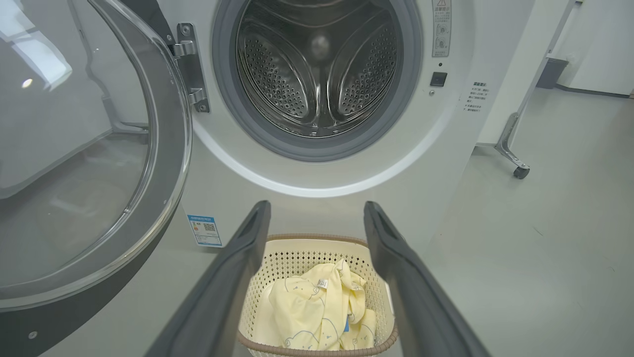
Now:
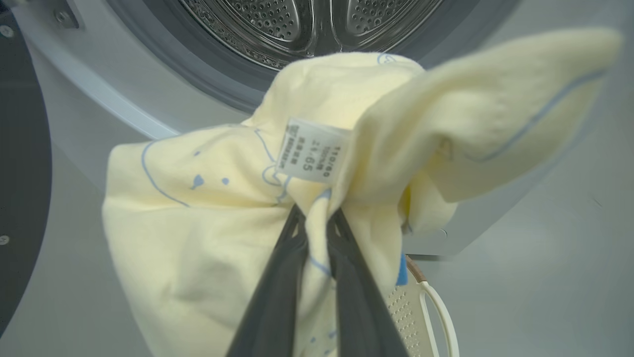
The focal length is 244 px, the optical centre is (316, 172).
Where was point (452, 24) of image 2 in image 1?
[379, 112]
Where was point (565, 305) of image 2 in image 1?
[511, 298]
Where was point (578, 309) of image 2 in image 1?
[522, 302]
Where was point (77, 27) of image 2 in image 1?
[208, 111]
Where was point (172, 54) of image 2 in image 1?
[250, 126]
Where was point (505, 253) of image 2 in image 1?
[463, 262]
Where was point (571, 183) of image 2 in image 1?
[521, 214]
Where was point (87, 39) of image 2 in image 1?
[210, 118]
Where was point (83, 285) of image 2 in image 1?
[146, 281]
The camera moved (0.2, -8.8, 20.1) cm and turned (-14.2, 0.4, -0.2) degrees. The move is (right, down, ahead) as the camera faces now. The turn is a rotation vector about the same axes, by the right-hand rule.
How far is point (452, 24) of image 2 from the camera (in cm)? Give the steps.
In image 1: (379, 112)
Lens distortion: small
Without the rotation = (379, 112) rotated by (14.2, -0.4, 0.2) degrees = (384, 43)
Parallax in x = 384 − 452 = -68 px
Pixels from centre = 384 − 316 = 68 px
Depth = (focal length × move right − pixels from centre × move ahead) ÷ parallax = (244 × 0.2 − 68 × 20.1) ÷ (-68) = (48.8 − 1366.8) ÷ (-68) = -1318 ÷ (-68) = 19.4 cm
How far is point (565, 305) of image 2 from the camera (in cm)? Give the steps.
In image 1: (511, 298)
Lens distortion: too large to triangulate
Depth by eye ≈ 42.0 cm
